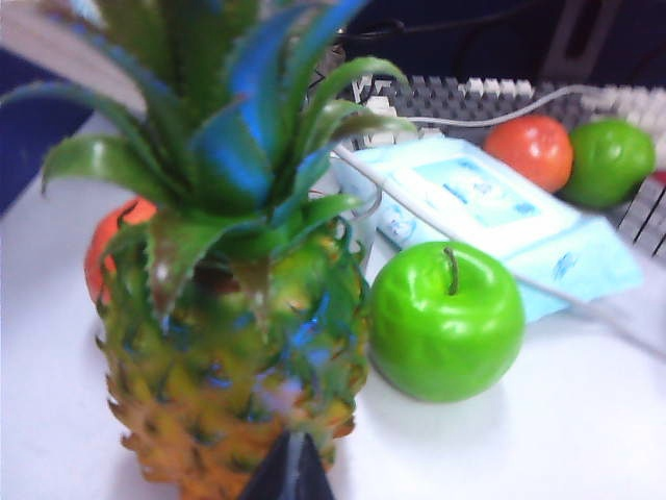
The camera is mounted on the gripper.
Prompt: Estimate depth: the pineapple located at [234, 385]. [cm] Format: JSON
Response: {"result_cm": 14.5}

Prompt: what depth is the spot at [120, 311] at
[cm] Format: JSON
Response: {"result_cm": 14.9}

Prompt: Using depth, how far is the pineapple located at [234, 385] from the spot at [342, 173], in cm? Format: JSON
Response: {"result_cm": 28.0}

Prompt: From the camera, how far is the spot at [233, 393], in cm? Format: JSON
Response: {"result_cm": 14.6}

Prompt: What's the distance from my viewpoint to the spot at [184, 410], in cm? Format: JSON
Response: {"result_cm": 15.0}

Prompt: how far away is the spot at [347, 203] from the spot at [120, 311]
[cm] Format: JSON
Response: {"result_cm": 8.0}

